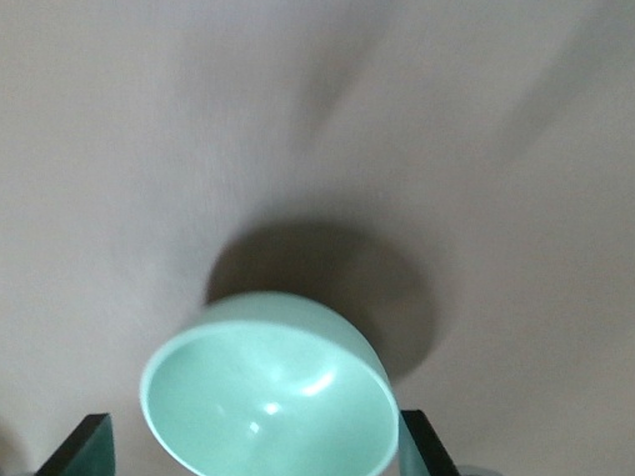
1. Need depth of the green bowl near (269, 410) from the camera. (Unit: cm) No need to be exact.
~28cm
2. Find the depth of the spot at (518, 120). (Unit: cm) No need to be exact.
~21cm
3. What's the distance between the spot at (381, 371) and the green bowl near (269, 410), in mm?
~85mm
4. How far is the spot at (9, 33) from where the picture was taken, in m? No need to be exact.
~0.21m
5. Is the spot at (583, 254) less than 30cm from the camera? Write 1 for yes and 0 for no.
1
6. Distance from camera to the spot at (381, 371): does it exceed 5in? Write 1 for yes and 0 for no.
1
